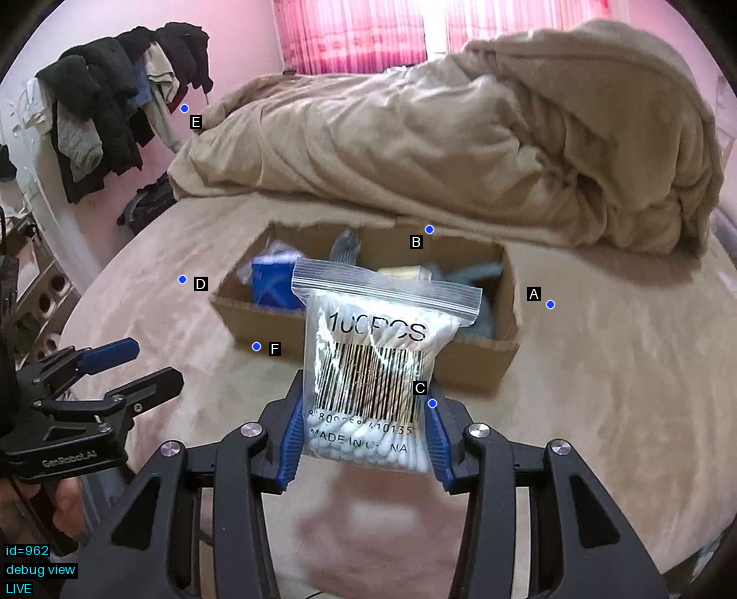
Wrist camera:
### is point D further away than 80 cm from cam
No

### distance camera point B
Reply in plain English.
26 cm, roughly.

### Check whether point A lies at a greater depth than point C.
Yes

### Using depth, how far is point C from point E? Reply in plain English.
About 206 cm, straight-line.

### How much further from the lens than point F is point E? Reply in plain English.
Close to 95 cm.

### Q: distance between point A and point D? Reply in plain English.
Best guess: 49 cm.

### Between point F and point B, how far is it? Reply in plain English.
It's about 20 cm.

